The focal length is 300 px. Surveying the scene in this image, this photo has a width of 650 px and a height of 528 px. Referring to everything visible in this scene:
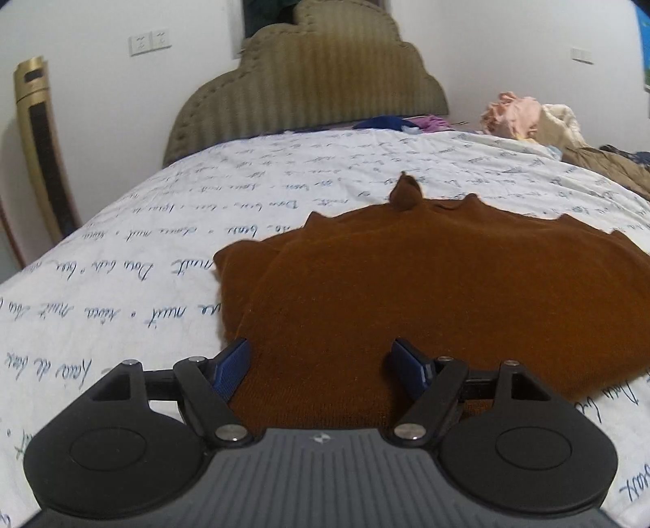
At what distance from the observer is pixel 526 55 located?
1.429m

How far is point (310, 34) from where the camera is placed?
1.173 m

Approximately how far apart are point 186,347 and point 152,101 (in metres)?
1.191

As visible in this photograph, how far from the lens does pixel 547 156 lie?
0.577m

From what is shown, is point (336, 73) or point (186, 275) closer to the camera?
point (186, 275)

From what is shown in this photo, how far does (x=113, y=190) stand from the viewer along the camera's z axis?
972 mm

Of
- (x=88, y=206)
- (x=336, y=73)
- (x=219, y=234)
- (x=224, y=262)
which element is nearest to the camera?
(x=224, y=262)

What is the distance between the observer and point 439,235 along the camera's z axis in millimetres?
233

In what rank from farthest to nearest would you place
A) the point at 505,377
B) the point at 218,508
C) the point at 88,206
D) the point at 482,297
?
the point at 88,206 > the point at 482,297 > the point at 505,377 > the point at 218,508

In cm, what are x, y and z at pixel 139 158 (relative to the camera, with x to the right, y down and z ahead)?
(-72.8, -44.8, 99.7)

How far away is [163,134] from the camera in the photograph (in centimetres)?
102.0

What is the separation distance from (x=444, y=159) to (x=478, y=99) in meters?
2.024

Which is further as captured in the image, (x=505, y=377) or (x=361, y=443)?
(x=505, y=377)

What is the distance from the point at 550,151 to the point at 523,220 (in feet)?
1.801

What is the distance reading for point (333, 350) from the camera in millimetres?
154

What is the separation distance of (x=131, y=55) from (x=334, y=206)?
1.150 m

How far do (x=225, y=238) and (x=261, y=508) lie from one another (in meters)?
0.302

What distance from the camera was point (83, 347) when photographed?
0.581ft

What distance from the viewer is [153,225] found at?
33.5cm

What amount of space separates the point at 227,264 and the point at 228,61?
50.24 inches

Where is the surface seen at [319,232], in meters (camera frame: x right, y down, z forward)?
(-0.002, -0.034, 0.267)

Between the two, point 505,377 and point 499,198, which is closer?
point 505,377

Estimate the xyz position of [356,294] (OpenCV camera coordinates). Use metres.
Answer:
(0.022, 0.015, 0.188)
